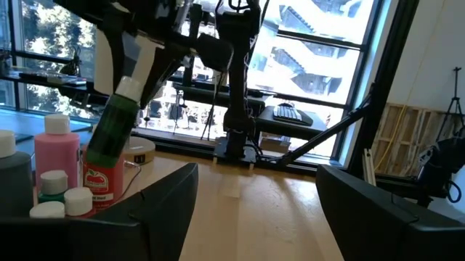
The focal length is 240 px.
### Distance from the jaw tips to the small green bottle at pixel (112, 133) along the approach axis?
13.3cm.

### Where does the white cap at pixel (49, 209) lie vertically with respect to the gripper's line of approach, according to the wrist camera?
Down: 9.6cm.

### How far must the arm move sideways so the gripper is aligned with the small green bottle at pixel (112, 133)?
Left: 13.9cm.

### Relative to the gripper, how far over to the left or right is the white cap at pixel (49, 209)?
Left: 19.5cm.

